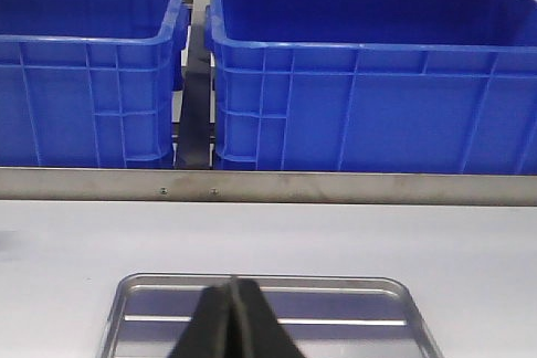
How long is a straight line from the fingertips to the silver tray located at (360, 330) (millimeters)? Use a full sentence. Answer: The silver tray located at (360, 330) sits 314 mm from the gripper's fingertips.
